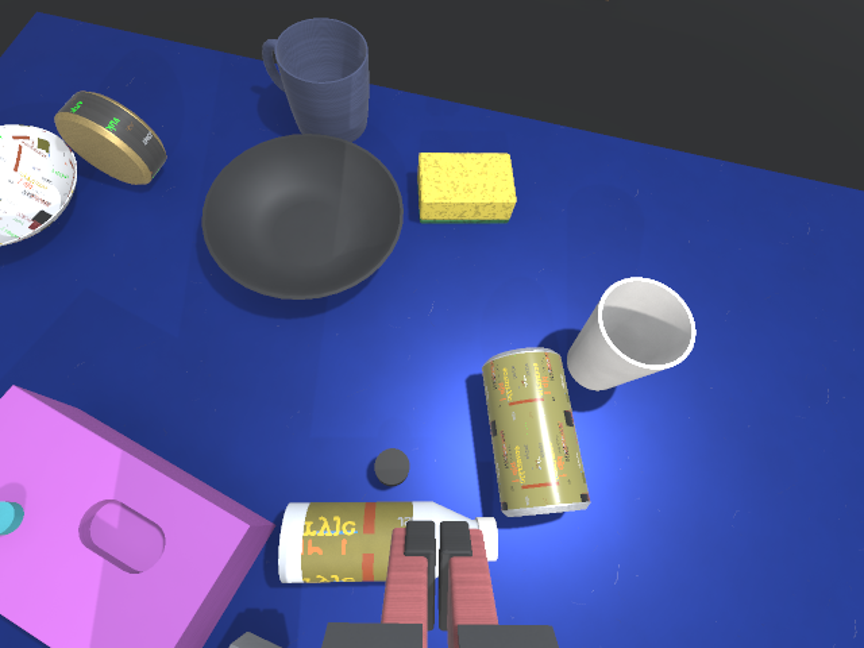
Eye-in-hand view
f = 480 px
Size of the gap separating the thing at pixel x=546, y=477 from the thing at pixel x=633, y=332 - 0.016 metres
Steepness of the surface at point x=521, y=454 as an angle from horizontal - 35°
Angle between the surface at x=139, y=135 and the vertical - 29°
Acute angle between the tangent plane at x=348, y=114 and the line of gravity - 3°
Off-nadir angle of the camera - 23°
